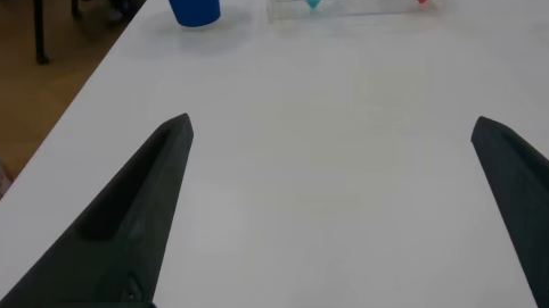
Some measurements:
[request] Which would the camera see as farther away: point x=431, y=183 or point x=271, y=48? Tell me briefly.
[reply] Of the two, point x=431, y=183 and point x=271, y=48, the farther is point x=271, y=48.
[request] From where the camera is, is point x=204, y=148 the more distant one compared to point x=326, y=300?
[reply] yes
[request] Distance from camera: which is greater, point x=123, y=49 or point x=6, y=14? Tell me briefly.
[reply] Of point x=123, y=49 and point x=6, y=14, the one farther from the camera is point x=6, y=14.
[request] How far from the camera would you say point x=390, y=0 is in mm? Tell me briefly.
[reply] Seen from the camera, point x=390, y=0 lies at a depth of 492 mm.
